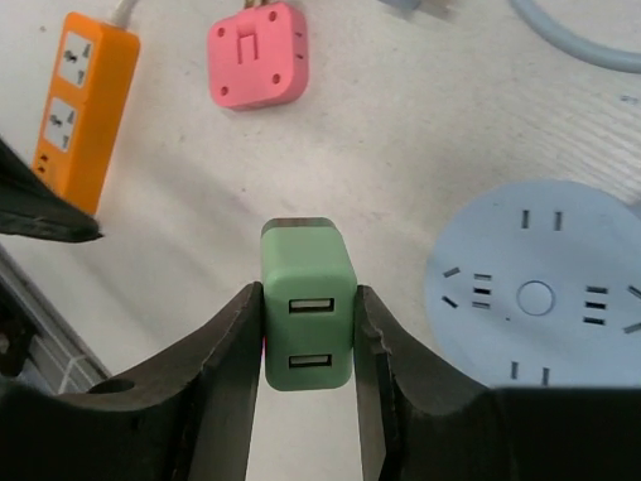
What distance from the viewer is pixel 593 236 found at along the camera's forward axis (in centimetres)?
19.4

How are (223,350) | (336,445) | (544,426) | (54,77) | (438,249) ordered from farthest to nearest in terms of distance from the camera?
(54,77) → (336,445) → (438,249) → (223,350) → (544,426)

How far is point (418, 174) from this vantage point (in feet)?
0.857

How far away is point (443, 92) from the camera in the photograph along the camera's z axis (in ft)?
0.824

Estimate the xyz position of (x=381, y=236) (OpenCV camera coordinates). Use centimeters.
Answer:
(3.4, -0.2, 27.4)

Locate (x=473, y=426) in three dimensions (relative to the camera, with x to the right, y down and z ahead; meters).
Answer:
(0.011, 0.013, 0.034)

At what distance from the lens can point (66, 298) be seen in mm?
436

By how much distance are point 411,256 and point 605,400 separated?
0.234 m

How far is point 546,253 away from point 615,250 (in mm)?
25

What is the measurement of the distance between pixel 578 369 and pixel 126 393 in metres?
0.189

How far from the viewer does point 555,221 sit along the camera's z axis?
0.202 metres

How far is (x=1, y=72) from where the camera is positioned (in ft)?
1.548

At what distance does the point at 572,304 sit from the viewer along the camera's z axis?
19.9 cm

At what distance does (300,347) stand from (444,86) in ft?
0.565

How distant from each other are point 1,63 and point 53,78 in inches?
5.80

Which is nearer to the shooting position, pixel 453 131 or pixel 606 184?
pixel 606 184

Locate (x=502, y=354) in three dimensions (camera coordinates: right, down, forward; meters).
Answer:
(0.080, 0.050, 0.215)

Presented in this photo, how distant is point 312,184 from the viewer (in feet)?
0.970

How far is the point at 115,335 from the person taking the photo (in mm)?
403

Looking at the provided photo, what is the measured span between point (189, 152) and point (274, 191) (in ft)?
0.258

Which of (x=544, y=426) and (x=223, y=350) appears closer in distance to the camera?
(x=544, y=426)

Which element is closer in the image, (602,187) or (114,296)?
(602,187)

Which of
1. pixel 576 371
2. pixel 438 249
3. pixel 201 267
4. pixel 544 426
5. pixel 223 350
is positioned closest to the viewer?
pixel 544 426
